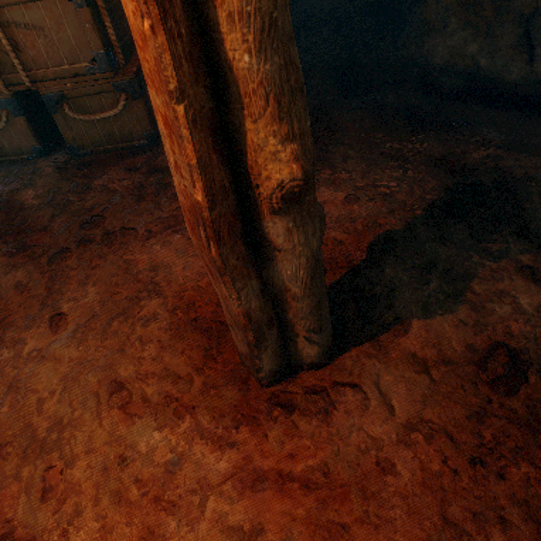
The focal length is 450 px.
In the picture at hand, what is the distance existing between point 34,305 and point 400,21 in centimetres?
556

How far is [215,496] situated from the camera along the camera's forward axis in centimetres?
220

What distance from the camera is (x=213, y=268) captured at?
193 centimetres

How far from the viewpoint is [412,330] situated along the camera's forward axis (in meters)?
2.71

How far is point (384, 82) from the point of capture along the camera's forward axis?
475 centimetres

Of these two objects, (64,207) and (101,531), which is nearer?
(101,531)

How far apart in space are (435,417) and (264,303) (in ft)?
3.37

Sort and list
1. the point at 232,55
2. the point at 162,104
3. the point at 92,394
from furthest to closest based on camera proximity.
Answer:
1. the point at 92,394
2. the point at 162,104
3. the point at 232,55

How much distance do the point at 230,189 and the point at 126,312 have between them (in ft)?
5.71

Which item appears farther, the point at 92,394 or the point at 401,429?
the point at 92,394

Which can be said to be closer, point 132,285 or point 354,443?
point 354,443

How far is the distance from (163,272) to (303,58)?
11.7 ft

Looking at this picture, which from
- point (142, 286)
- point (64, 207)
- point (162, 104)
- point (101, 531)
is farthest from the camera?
point (64, 207)

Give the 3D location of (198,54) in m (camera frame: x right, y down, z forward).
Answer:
(-0.22, -0.66, 1.29)

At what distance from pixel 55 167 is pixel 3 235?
1010 mm

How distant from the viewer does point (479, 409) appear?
94.4 inches

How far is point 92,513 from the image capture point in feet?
7.40

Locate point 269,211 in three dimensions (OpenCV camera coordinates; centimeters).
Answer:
(-1, -24, 176)

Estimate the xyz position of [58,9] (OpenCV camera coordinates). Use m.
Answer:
(-1.82, -2.25, 3.53)

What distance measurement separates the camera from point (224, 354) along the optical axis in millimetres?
2772

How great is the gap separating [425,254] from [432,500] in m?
1.45

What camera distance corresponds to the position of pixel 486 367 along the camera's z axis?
2534 mm

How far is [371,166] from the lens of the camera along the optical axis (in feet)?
12.4
